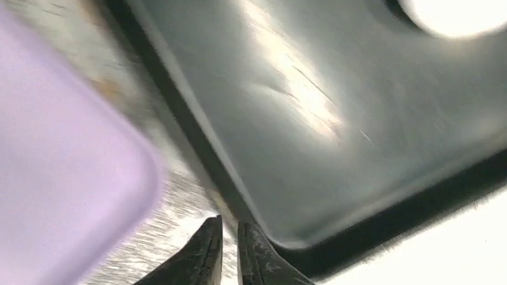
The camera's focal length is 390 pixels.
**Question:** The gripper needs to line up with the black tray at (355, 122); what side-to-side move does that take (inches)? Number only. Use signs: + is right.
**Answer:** 2.9

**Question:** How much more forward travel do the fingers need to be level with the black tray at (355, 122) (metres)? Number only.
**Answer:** 0.098

